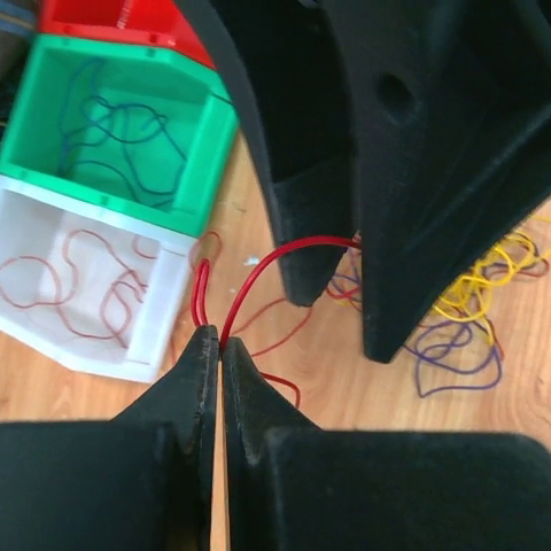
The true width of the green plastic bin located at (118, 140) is 0.120 m.
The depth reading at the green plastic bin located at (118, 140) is 0.456 m.
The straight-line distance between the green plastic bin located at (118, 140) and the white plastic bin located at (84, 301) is 0.152 m.
